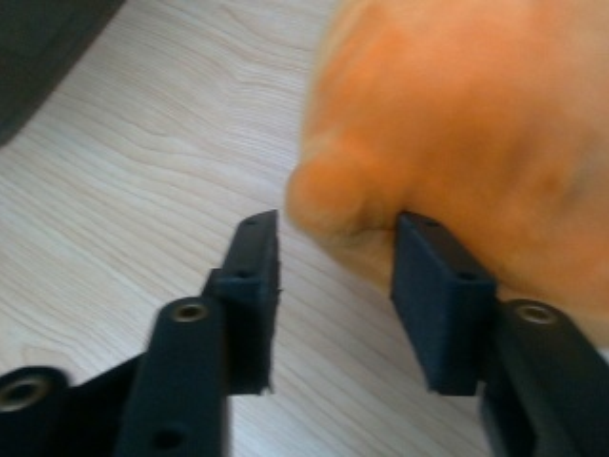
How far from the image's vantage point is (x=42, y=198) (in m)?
0.231

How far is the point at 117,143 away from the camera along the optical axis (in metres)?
0.237

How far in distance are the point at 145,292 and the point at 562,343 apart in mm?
176

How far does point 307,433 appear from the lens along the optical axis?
0.524ft

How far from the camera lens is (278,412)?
0.540 ft

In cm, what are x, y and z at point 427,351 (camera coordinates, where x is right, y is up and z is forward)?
(2.5, -2.5, 8.5)

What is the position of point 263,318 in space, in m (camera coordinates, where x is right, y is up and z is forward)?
(-0.008, -0.017, 0.078)

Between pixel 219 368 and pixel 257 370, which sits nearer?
pixel 219 368

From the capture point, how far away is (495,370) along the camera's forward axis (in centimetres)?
7.3

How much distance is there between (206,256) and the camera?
197 mm

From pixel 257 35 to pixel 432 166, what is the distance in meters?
0.156

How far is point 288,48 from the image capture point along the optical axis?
23.9 cm

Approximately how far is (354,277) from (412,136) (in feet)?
0.208

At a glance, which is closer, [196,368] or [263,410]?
[196,368]

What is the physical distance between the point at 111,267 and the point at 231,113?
10.3 centimetres

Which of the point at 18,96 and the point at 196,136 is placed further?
the point at 18,96

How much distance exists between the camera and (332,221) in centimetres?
12.7
